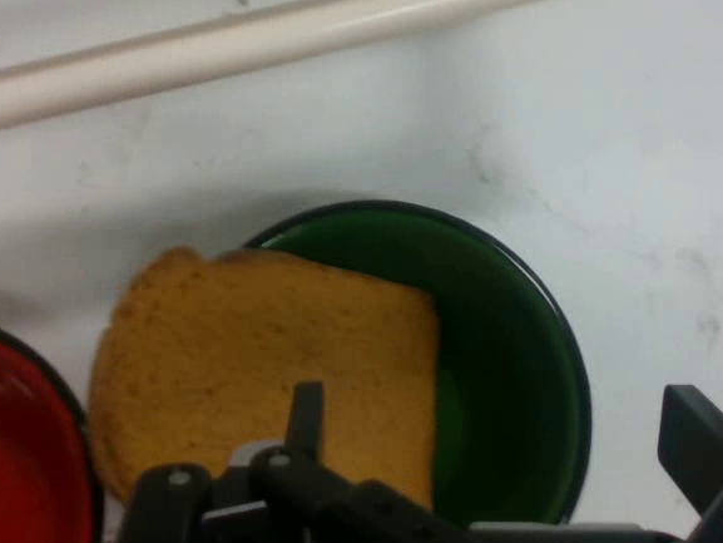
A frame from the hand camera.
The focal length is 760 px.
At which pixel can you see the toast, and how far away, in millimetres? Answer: (262, 370), 268 millimeters
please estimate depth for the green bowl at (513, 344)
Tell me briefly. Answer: The distance from the camera to the green bowl at (513, 344) is 302 millimeters.
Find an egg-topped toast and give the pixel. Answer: No egg-topped toast in view, so I can't say.
